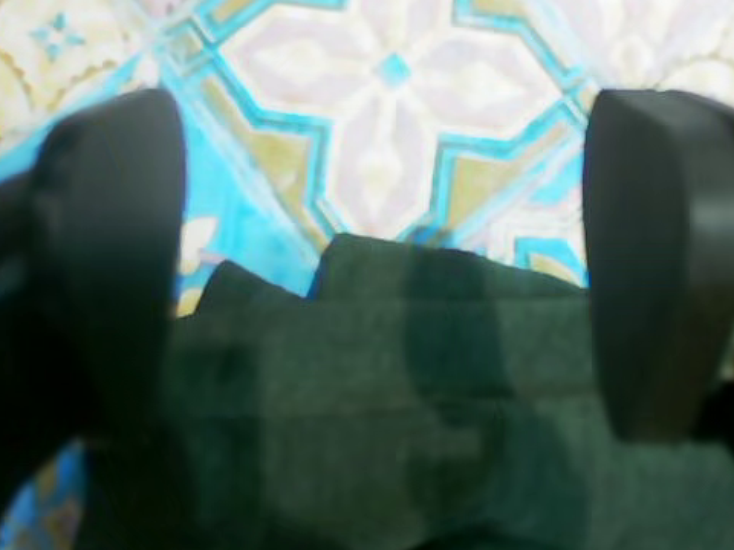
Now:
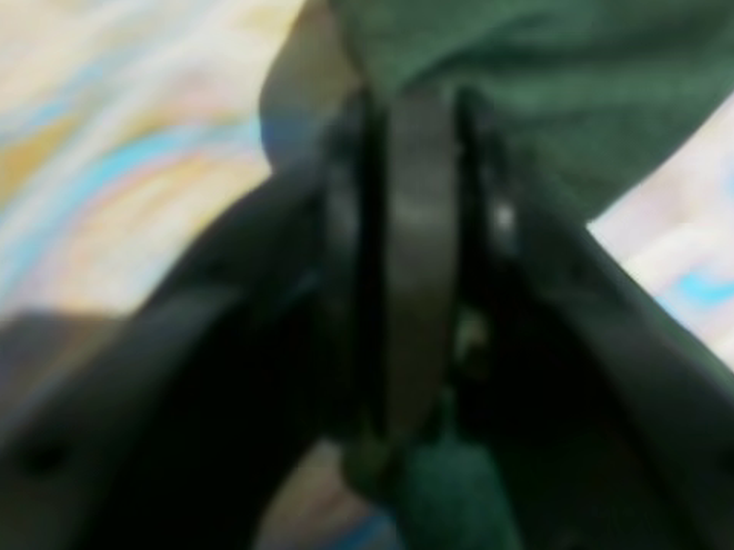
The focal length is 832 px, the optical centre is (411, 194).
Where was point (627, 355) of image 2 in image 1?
on the gripper
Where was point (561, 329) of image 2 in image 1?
on the gripper
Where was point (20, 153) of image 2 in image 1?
out of view
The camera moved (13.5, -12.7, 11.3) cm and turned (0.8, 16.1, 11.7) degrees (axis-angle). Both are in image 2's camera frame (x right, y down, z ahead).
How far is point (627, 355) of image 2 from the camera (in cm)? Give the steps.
Match in image 1: it moves with the camera, so can't triangulate
Depth by eye ≈ 7.4 cm
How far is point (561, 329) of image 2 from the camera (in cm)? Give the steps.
Match in image 1: it moves with the camera, so can't triangulate
Depth by eye ≈ 8.0 cm
